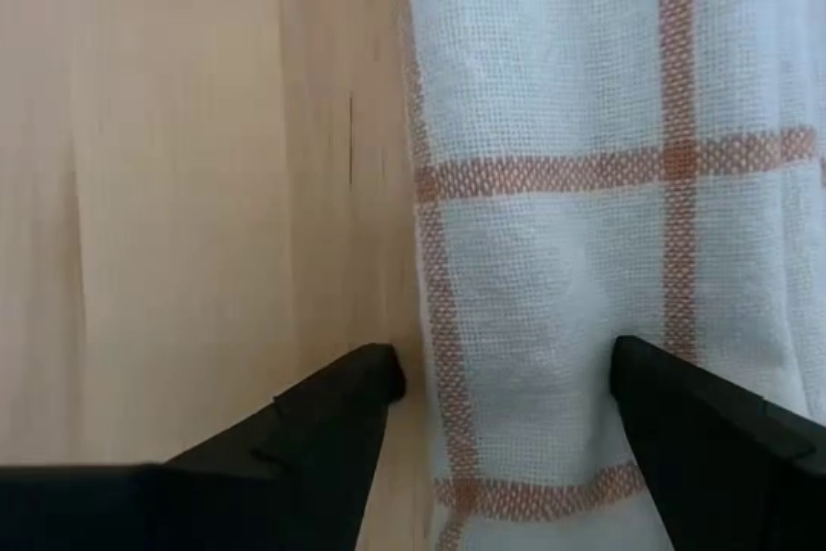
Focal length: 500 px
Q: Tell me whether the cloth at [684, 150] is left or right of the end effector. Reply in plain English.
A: Pretty sure it's right.
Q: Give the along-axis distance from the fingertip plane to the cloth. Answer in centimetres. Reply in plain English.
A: 0.5 centimetres from the fingertips.
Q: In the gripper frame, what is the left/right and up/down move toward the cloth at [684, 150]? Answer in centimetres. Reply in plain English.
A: Go 3.4 centimetres right and 4.5 centimetres up.
